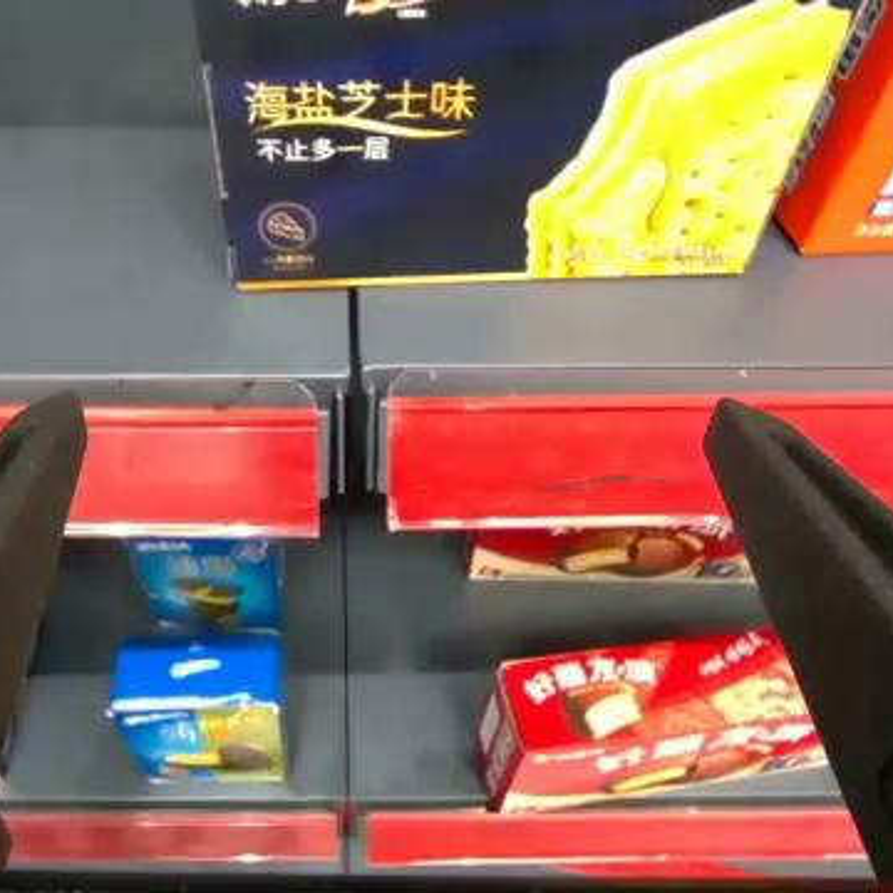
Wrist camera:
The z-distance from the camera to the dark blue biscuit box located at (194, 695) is 468 mm.
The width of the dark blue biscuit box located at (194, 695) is 97 mm.
